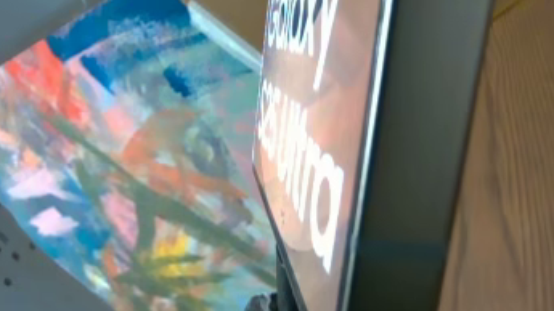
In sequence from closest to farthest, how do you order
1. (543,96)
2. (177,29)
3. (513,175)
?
(513,175), (543,96), (177,29)

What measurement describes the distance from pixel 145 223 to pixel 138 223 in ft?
0.06

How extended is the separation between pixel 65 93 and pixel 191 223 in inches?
15.45

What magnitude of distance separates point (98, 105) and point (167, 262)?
47.6 cm

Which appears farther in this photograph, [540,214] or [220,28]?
[220,28]

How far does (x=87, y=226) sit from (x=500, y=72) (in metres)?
1.04

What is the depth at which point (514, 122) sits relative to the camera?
538 millimetres

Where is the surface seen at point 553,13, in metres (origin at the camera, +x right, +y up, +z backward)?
(0.324, 0.167, -0.601)

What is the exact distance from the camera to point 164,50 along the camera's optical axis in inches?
35.44

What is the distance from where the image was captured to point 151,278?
1.38 meters

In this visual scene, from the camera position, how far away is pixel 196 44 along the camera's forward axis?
2.869 feet

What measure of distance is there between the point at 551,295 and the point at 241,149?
0.69 meters

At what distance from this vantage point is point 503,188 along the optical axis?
49.0 centimetres

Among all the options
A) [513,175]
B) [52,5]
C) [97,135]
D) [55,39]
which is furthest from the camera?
[97,135]

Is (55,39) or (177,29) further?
(55,39)

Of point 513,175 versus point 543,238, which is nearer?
point 543,238

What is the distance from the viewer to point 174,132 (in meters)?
1.02

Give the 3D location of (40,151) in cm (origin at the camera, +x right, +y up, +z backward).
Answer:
(-52.0, 0.9, -115.2)

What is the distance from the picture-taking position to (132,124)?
103.1 cm

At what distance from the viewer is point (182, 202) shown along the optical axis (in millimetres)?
1151

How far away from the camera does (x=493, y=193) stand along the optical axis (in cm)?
49.7

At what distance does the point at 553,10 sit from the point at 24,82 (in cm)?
92.6

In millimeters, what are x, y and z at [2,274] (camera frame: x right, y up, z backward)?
(-170, -74, -324)
